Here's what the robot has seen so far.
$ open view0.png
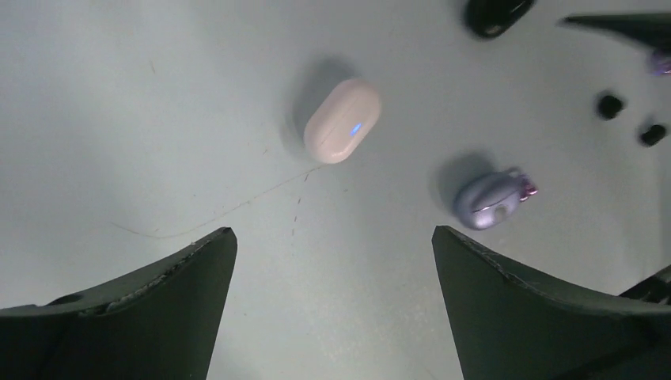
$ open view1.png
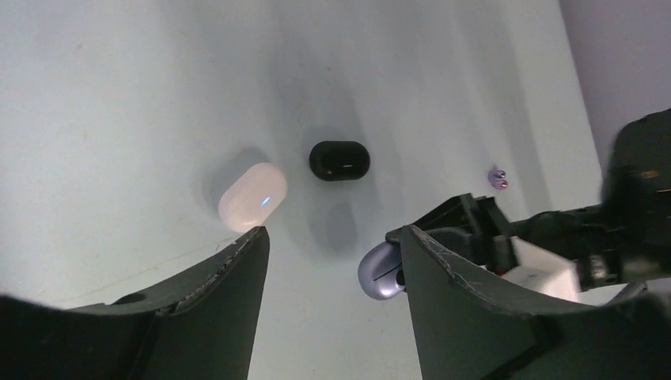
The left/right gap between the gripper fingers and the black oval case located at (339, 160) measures 0.4 centimetres right.
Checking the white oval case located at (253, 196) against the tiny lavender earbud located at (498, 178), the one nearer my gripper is the white oval case.
